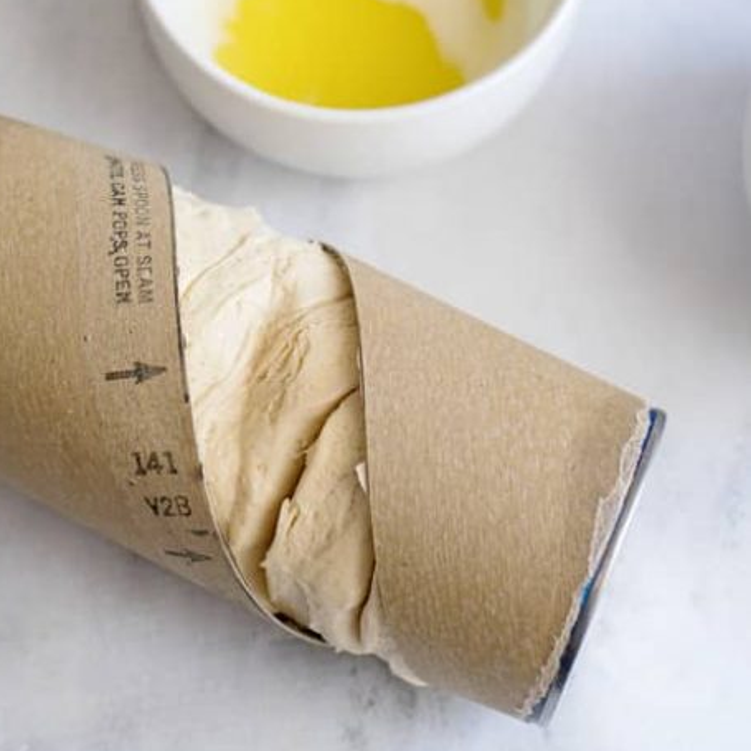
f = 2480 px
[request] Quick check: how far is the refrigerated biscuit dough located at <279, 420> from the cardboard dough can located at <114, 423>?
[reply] roughly 3.3 centimeters
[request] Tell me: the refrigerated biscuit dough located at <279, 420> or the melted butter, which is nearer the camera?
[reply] the refrigerated biscuit dough
